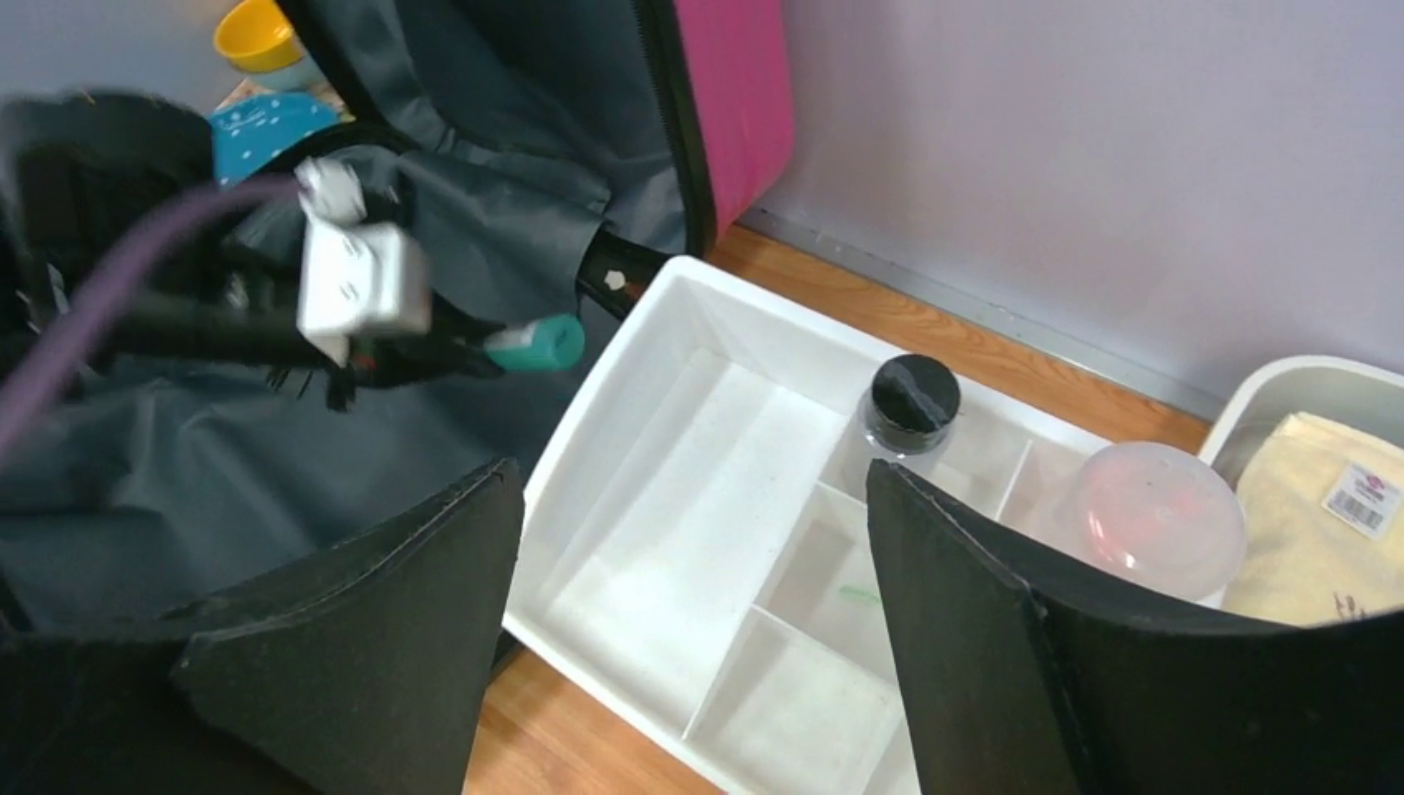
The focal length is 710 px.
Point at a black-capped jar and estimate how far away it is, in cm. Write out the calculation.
Location: (911, 404)
Edge pixels: (869, 386), (950, 427)
Size in pixels = sqrt((950 - 869)**2 + (427 - 386)**2) = 91 px
Physical size ~ 3.0 cm
Distance from the camera = focal length * physical size / size in pixels = 710 * 3.0 / 91 = 23.4 cm
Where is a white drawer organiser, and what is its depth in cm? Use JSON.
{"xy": [663, 547], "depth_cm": 31.6}
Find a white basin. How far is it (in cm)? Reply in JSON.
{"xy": [1310, 383], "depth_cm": 44.7}
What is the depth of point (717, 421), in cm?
33.9
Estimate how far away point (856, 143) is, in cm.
52.5
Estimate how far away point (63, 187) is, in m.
0.273
